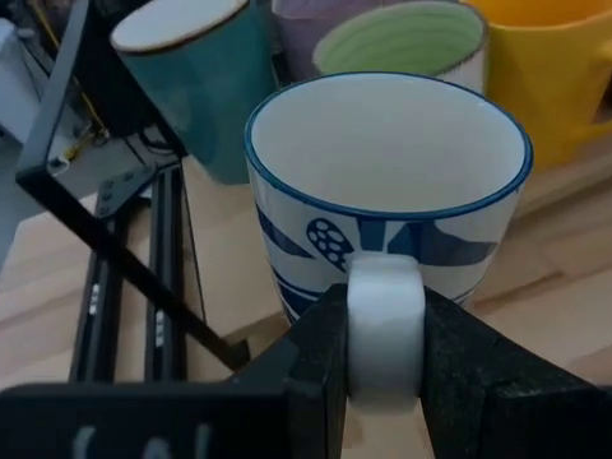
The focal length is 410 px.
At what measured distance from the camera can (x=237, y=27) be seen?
0.245 metres

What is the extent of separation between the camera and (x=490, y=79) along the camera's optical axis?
21.3 cm

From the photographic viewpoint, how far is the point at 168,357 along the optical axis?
275mm

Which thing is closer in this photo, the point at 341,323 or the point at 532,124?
the point at 341,323

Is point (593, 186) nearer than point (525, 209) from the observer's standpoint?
No

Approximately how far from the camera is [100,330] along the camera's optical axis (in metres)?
0.305

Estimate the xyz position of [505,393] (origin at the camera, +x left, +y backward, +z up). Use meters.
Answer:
(-0.027, -0.053, -0.022)

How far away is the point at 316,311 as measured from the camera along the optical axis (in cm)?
8.6

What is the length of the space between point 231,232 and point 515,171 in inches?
8.61

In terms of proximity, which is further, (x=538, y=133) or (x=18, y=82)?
(x=18, y=82)

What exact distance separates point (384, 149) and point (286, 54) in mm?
154

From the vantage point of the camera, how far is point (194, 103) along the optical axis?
27.0 centimetres

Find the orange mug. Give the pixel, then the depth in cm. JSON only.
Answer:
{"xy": [564, 70], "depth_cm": 19.3}

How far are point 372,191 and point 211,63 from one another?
14.2 cm

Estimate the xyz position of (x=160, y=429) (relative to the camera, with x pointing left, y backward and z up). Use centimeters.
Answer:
(1.2, -3.6, -1.7)

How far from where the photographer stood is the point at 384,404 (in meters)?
0.093

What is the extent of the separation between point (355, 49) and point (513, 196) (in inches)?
5.87

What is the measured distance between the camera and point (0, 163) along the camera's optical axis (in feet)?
8.570
